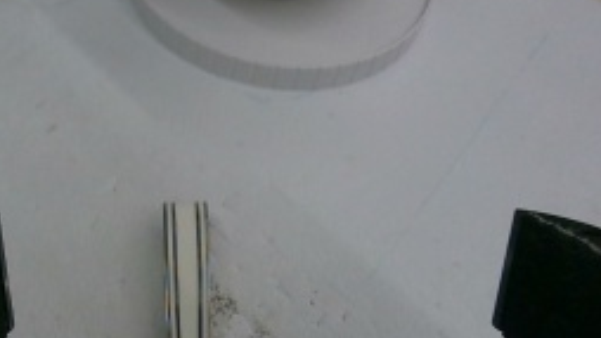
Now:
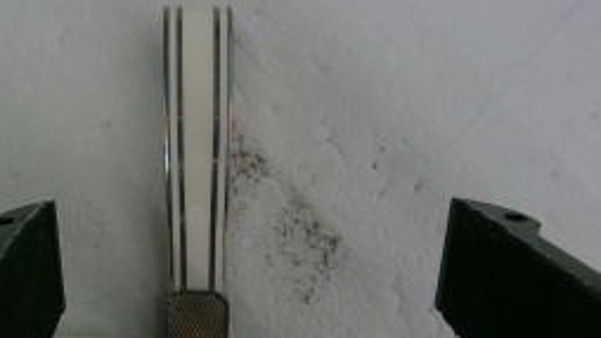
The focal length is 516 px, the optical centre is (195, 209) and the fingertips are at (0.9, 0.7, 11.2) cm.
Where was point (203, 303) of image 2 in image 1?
out of view
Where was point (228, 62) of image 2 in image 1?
[206, 236]
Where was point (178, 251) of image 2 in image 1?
out of view
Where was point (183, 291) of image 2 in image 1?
out of view
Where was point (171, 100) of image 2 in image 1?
[169, 260]
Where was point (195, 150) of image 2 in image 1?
[186, 292]
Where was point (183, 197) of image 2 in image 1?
[178, 323]
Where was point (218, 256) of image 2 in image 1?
out of view
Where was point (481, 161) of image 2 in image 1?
[386, 297]
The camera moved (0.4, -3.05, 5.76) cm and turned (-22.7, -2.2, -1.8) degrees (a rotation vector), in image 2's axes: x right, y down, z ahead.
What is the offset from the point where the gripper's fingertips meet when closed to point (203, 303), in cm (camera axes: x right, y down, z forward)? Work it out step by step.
In image 1: out of view, so can't triangulate
Estimated depth ≈ 13.1 cm
Right of the camera = (x − centre x) × depth ÷ focal length = (203 − 195) × 13.1 ÷ 516 = 0.2 cm
Down from the camera = (y − centre y) × depth ÷ focal length = (303 − 209) × 13.1 ÷ 516 = 2.4 cm
Offset = (right, down, depth) − fingertips = (0.2, 2.4, 13.1) − (0.9, 0.7, 11.2) = (-0.7, 1.7, 1.9) cm
Would the fingertips close on that exact spot? no
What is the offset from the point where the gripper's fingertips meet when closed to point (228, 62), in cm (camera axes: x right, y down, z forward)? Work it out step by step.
In image 1: (206, 236)
Lens distortion: small
Without the rotation = (206, 236) rotated by (22.7, 2.2, 1.8) degrees = (230, 25)
Parallax in y = 25 − 62 = -37 px
Pixels from centre = 25 − 209 = -184 px
Depth = (focal length × move down − pixels from centre × move ahead) ÷ parallax = (516 × (-3.05) − (-184) × 5.76) ÷ (-37) = (-1573.8 − (-1059.84)) ÷ (-37) = -513.96 ÷ (-37) = 13.9 cm
Right of the camera = (x − centre x) × depth ÷ focal length = (228 − 195) × 13.9 ÷ 516 = 0.9 cm
Down from the camera = (y − centre y) × depth ÷ focal length = (62 − 209) × 13.9 ÷ 516 = -4.0 cm
Offset = (right, down, depth) − fingertips = (0.9, -4.0, 13.9) − (0.9, 0.7, 11.2) = (0.0, -4.7, 2.7) cm
Would the fingertips close on that exact spot? no
